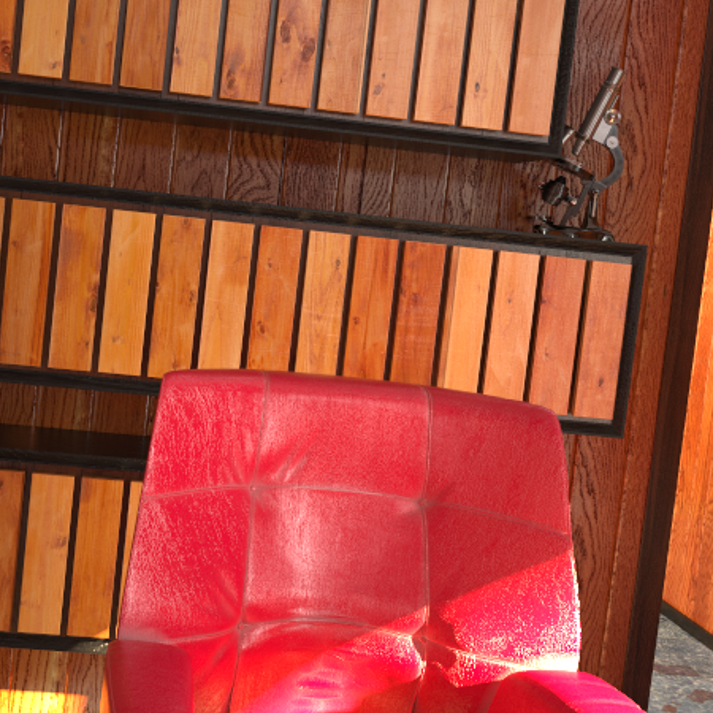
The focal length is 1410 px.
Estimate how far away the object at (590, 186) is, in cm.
286.0
